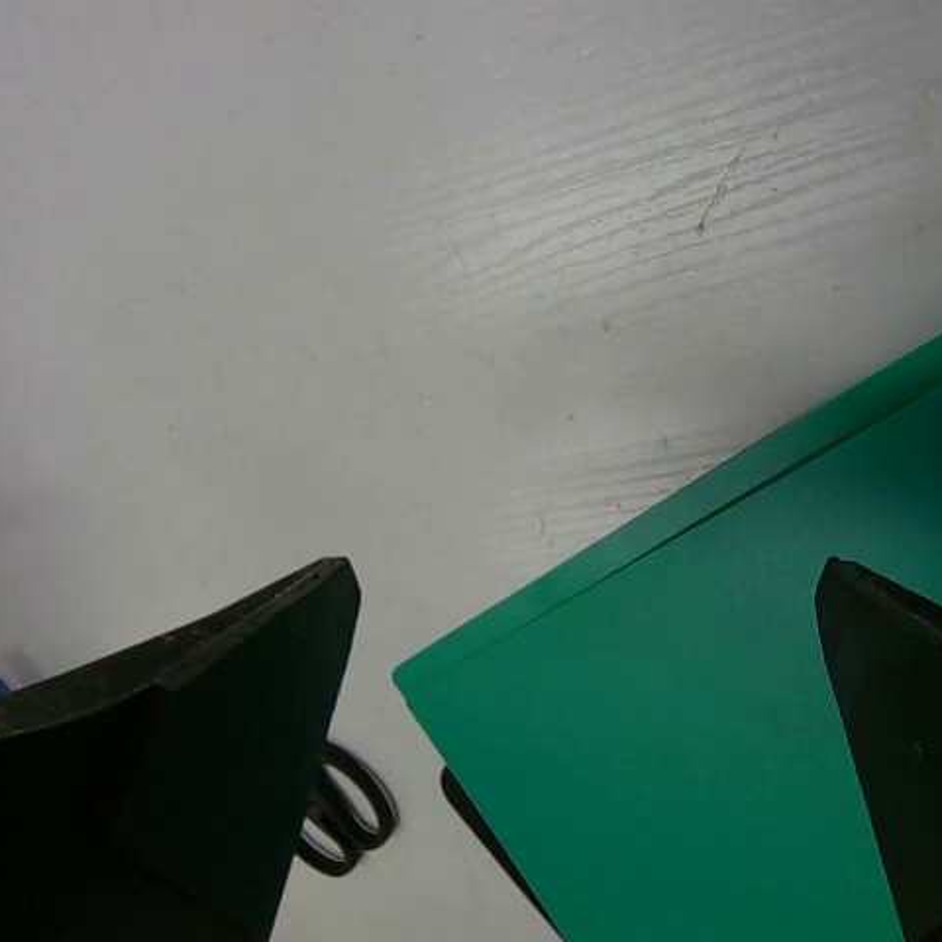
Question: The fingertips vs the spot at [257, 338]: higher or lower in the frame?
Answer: The fingertips are lower in the frame.

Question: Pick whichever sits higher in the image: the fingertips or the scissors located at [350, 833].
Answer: The fingertips are higher in the image.

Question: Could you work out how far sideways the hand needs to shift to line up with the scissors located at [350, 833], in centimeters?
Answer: Best guess: 9.0 centimeters left.

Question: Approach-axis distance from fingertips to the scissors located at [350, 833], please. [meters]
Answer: About 0.006 meters along the axis.

